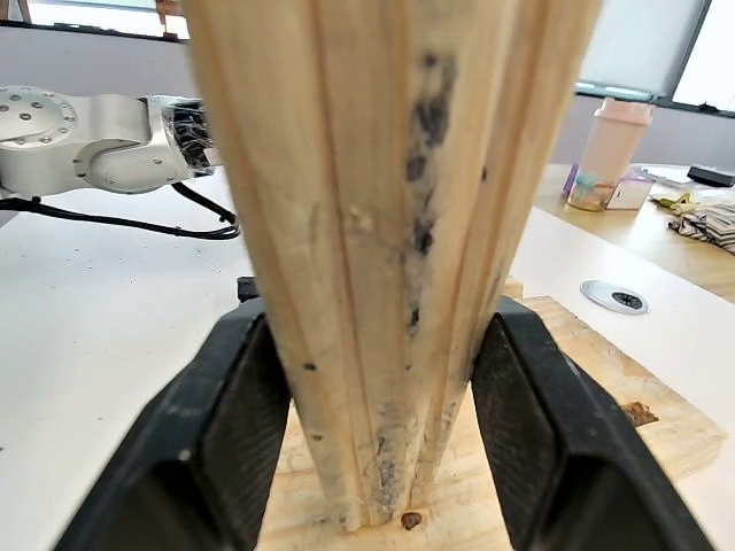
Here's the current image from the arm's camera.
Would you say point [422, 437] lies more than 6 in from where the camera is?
no
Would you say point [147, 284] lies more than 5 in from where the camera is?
yes
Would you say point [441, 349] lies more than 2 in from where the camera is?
yes
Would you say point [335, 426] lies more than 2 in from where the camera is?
yes
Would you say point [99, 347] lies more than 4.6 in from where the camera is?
yes
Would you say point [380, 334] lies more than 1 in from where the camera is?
yes
